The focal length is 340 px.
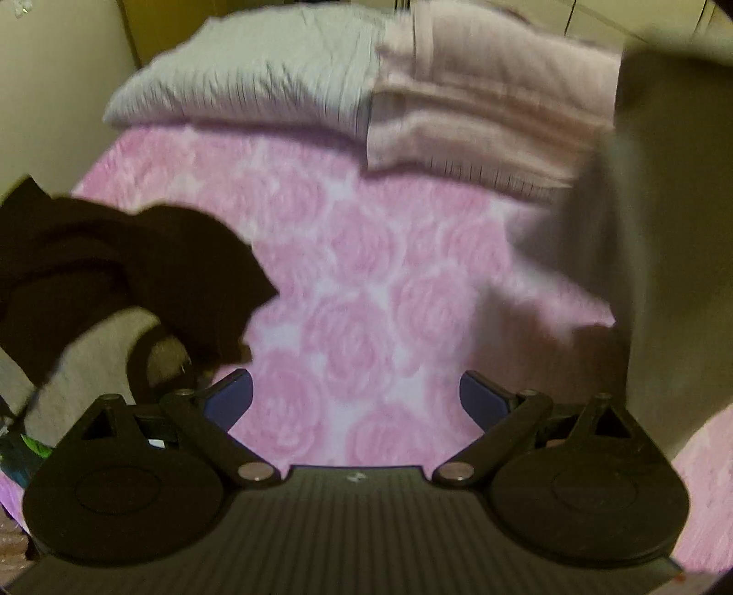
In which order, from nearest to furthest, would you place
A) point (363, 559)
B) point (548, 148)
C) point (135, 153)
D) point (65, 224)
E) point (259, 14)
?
point (363, 559)
point (65, 224)
point (548, 148)
point (135, 153)
point (259, 14)

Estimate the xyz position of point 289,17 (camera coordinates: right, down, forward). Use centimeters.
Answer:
(-18.5, -76.3, 71.7)

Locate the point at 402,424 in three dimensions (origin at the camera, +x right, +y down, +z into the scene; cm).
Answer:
(5.3, 15.5, 37.0)

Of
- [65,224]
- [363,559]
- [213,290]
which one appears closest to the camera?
[363,559]

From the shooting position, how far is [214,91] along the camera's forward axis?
0.53 metres

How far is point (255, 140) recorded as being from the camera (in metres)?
0.60

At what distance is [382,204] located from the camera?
53.0 cm

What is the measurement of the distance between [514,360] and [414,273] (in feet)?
0.60

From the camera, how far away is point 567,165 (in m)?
0.47

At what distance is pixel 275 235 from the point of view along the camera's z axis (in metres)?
0.49

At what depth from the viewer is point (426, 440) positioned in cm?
36.1

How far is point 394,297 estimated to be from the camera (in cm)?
45.2

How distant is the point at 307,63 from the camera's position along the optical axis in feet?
1.68

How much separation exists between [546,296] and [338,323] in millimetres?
315

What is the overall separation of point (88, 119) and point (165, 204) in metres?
1.28

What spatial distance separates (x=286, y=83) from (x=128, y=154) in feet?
1.21

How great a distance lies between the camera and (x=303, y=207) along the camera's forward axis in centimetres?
52.3

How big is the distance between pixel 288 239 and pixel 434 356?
0.27 meters

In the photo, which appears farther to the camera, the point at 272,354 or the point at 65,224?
the point at 272,354

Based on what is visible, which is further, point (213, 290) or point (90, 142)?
point (90, 142)

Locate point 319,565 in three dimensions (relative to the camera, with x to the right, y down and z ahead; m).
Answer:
(-0.005, 0.041, 0.038)

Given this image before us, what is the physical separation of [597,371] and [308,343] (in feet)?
1.39
